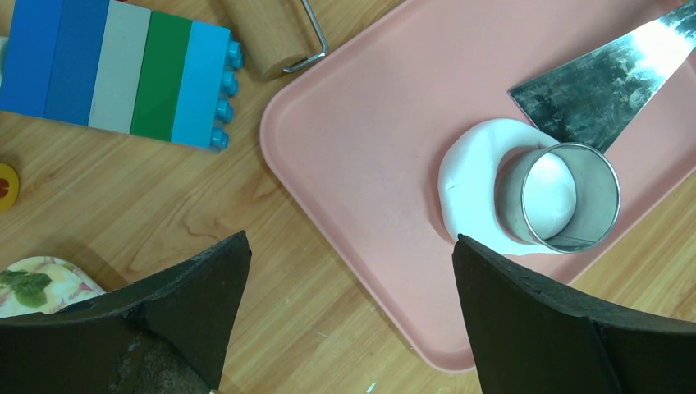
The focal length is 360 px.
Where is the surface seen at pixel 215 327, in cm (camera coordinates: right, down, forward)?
(-4.4, 4.0, 11.1)

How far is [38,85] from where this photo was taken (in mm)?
168

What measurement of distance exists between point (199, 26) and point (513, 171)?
8.02 inches

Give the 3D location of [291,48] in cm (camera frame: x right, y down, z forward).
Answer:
(-3.4, -8.3, 19.3)

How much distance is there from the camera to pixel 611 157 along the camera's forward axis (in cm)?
26.3

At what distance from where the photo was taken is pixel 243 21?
18.9 centimetres

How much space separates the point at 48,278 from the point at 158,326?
17.5 centimetres

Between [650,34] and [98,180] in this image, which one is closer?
[98,180]

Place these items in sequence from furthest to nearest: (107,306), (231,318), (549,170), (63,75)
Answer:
(549,170)
(63,75)
(231,318)
(107,306)

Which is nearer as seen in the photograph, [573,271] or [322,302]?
[322,302]

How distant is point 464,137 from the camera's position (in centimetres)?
22.7

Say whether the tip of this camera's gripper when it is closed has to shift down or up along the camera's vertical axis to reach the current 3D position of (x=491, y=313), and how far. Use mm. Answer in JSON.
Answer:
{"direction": "down", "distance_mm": 18}

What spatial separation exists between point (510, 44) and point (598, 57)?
0.214ft

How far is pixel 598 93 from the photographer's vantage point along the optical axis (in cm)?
25.1

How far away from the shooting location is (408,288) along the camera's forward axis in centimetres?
23.8

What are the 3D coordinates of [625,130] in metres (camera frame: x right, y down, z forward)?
(0.204, -0.053, 0.265)

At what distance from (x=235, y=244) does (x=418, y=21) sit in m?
0.188

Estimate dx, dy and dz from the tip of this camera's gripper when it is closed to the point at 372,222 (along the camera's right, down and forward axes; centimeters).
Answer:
(1.3, -0.3, 8.2)

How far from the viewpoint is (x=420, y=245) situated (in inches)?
9.38

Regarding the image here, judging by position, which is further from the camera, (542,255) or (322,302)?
(542,255)

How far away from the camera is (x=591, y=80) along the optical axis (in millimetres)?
250

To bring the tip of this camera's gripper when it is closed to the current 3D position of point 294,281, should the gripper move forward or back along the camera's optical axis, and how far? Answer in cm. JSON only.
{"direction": "forward", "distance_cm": 7.6}

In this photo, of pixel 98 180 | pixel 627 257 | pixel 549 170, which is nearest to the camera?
pixel 98 180

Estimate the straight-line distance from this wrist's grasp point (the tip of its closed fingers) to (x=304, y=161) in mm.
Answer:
89

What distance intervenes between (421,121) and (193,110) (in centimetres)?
13.8

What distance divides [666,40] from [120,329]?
0.351m

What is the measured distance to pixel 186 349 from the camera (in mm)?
92
